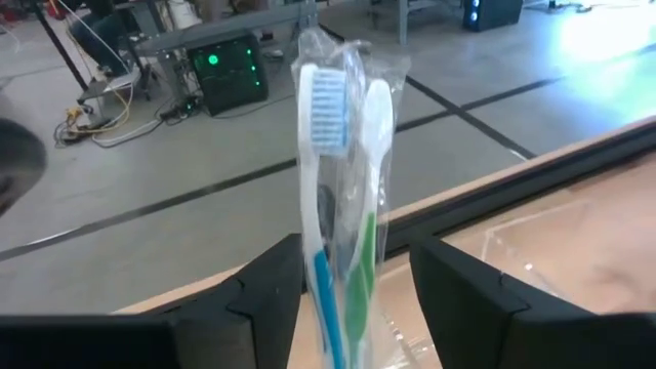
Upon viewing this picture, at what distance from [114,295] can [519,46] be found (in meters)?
3.385

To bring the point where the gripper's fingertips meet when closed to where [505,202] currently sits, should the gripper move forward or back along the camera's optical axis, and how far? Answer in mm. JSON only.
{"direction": "forward", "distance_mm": 160}

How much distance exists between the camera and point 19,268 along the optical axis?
159.4cm

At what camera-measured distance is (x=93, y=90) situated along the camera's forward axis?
3.083 meters

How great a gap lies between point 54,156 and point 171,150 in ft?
3.208

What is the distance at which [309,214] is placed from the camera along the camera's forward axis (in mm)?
112

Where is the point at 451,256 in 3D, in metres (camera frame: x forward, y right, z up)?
(0.085, 0.031, -0.018)

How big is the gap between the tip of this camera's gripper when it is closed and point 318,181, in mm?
26

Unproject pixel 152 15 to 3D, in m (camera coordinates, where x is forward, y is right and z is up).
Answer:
(2.472, -1.340, 1.292)

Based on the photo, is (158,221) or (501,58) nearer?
(158,221)

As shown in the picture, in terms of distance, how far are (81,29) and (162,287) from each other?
8.705ft

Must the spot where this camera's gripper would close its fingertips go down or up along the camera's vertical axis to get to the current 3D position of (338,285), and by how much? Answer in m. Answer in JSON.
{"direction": "down", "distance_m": 0.018}

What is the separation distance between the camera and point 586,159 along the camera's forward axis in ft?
0.941

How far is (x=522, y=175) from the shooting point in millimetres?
279

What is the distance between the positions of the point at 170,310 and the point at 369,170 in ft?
0.579

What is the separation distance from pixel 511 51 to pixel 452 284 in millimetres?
3322

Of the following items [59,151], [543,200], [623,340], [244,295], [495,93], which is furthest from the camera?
[59,151]

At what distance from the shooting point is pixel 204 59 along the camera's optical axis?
2.460 metres

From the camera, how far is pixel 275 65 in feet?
10.686

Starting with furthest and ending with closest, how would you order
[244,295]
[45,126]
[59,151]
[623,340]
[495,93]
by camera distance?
[45,126]
[59,151]
[495,93]
[244,295]
[623,340]

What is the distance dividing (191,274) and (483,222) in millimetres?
1406

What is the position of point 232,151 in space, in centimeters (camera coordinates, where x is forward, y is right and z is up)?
(216.4, -63.9, 23.7)

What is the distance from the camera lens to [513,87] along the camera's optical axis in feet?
7.549

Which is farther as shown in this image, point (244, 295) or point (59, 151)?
point (59, 151)

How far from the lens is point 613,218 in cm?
25.4

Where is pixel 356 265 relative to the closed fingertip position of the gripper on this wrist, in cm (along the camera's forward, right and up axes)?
(1.5, 0.0, -1.0)

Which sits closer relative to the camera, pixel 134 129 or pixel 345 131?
pixel 345 131
